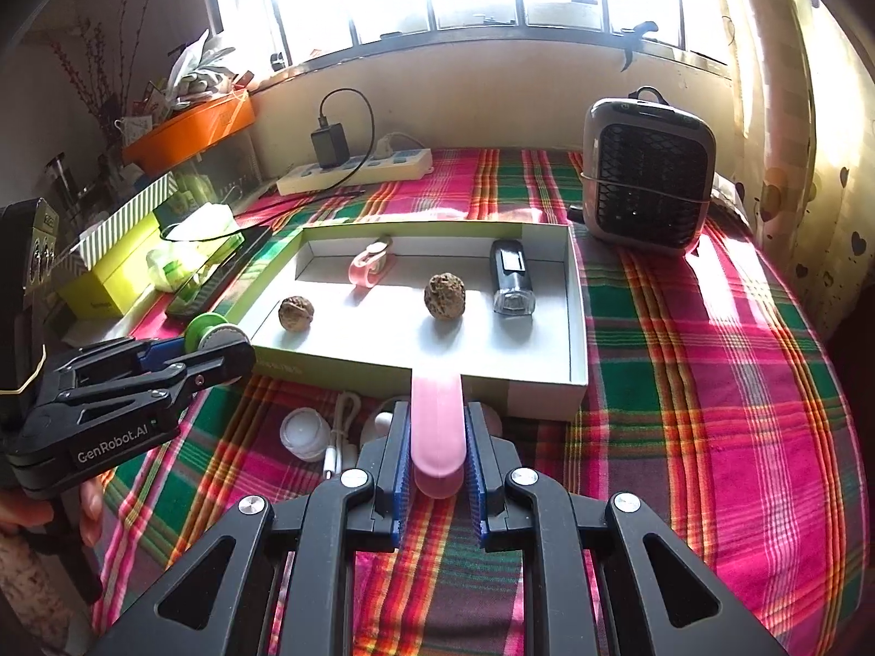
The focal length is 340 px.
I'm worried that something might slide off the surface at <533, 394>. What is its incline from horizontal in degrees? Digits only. 89
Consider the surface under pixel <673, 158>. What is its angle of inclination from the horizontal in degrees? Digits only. 83
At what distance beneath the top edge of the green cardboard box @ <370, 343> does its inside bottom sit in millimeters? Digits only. 35
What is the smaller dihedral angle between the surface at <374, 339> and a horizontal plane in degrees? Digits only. 0
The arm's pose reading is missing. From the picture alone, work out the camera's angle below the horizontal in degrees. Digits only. 45
